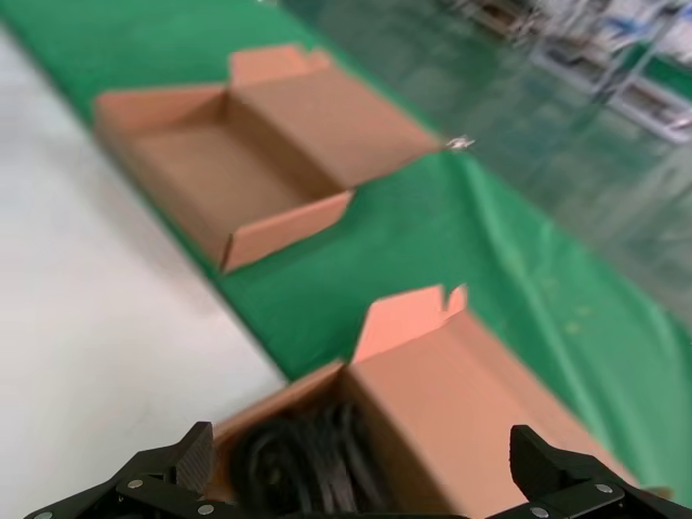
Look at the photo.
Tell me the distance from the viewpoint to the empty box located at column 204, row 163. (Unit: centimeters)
52.1
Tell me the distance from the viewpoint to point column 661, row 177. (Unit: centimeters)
334.3
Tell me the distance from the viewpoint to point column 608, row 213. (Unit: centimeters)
261.9
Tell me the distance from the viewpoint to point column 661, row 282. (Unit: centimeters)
226.6
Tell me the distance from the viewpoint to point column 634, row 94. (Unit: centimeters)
387.6
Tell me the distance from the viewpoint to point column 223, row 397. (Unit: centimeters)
35.1
